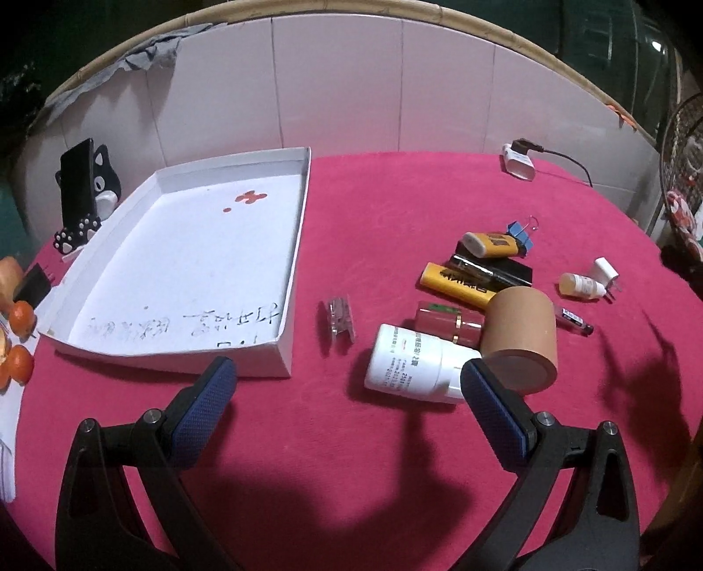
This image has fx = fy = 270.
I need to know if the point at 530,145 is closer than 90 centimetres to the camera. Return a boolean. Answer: true
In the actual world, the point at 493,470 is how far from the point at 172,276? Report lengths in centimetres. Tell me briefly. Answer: Measured point to point, the point at 493,470 and the point at 172,276 are 28.6 centimetres apart.
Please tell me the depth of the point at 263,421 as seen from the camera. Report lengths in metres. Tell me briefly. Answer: Looking through the camera, the point at 263,421 is about 0.134 metres away.
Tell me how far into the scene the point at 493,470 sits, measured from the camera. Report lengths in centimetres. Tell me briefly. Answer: In this image, the depth of the point at 493,470 is roughly 10.8 centimetres.
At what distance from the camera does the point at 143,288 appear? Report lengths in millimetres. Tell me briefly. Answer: From where the picture was taken, the point at 143,288 is about 201 millimetres away.
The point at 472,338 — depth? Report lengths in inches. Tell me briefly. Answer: The point at 472,338 sits 5.6 inches from the camera.
